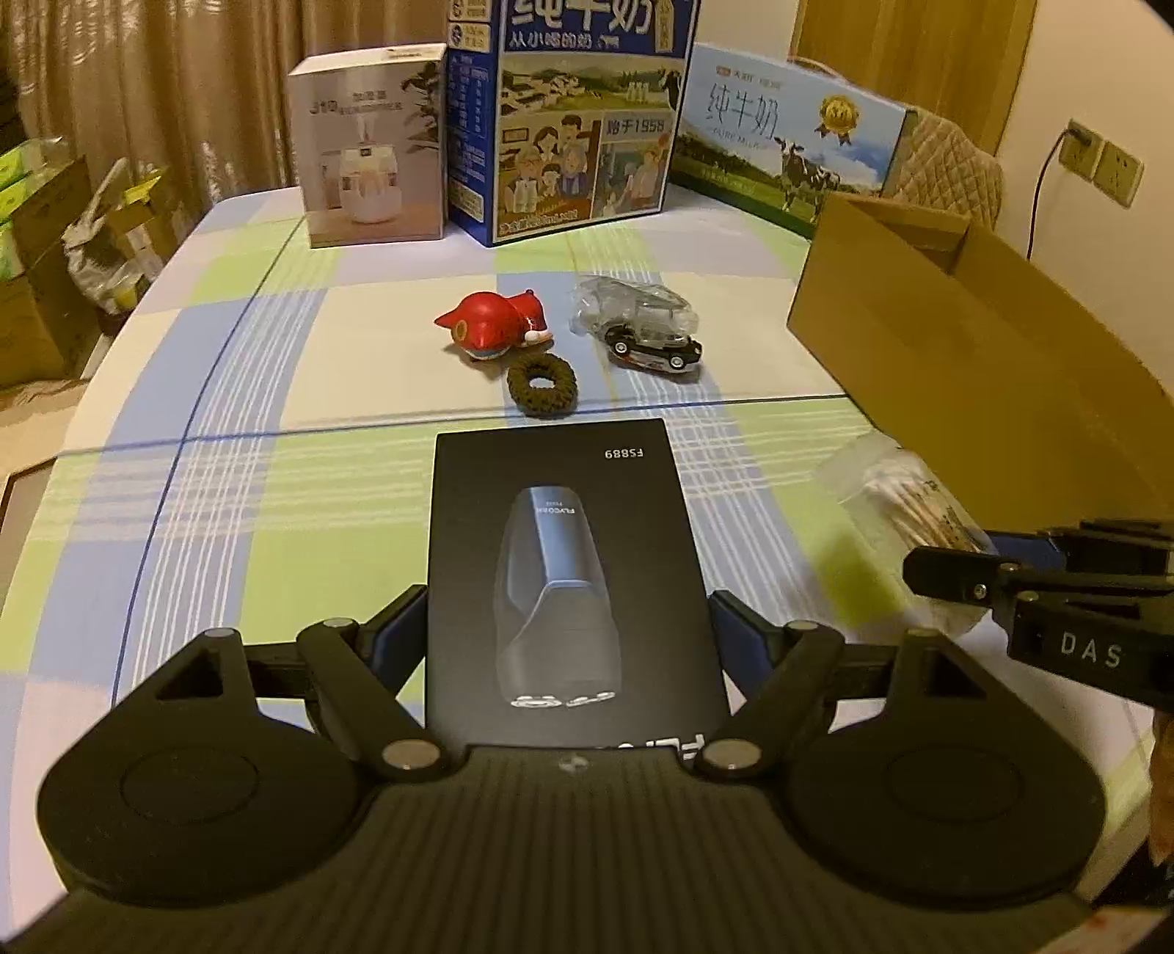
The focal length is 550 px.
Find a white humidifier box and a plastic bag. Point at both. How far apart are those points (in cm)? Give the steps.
White humidifier box: pixel (367, 154), depth ≈ 39.5 cm
Plastic bag: pixel (646, 331), depth ≈ 34.7 cm
Offset in the image plane ≈ 29.0 cm
Depth offset = 39.5 − 34.7 = 4.8 cm
Straight-line distance = √(offset in the image plane² + depth offset²) = √(29.0² + 4.8²) = 29.4 cm
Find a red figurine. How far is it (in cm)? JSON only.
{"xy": [496, 331], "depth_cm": 33.4}
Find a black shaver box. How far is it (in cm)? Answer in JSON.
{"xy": [569, 573], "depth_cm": 13.3}
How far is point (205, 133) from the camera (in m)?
1.011
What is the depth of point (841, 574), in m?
0.273
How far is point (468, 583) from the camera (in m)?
0.138
